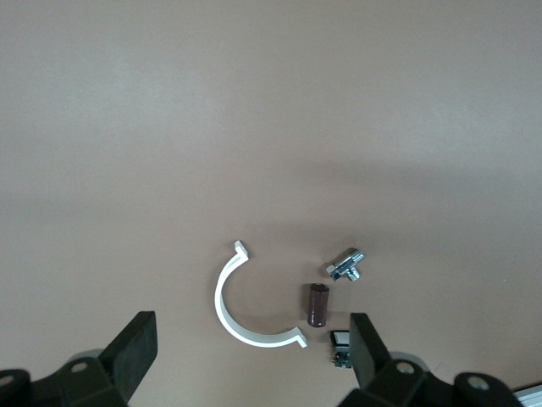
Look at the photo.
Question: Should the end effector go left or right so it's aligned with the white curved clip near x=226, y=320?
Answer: left

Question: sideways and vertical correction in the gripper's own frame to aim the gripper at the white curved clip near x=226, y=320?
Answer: left by 6.3cm, then down by 14.2cm

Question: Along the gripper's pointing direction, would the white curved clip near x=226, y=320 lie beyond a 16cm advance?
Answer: yes

